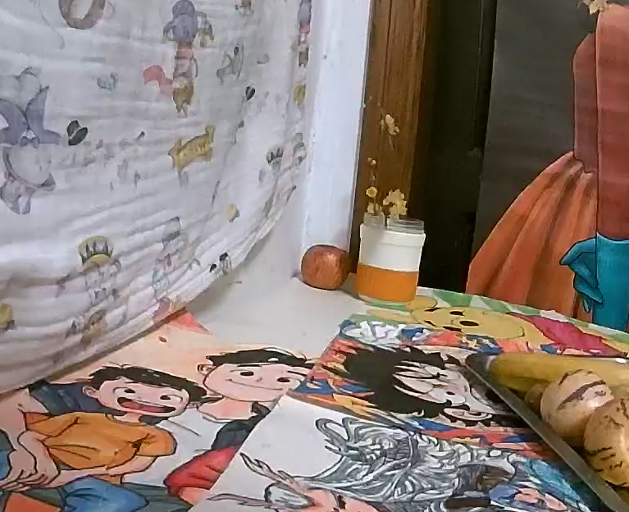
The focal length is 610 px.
(1) Which of point (102, 264) and the small reddish apple-like fruit @ (325, 266) is the camera farther from?
Solution: the small reddish apple-like fruit @ (325, 266)
(2) Camera distance of point (134, 372)?
Solution: 15.3 inches
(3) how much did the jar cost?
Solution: can't tell from the photo
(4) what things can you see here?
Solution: printed cloth, cartoon drawings, a jar, a round reddish fruit, striped fruits, a long yellow item, a dress picture
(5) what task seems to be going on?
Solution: it's not clear, since nothing is being held or moved, but it may be about handling the items on the table.
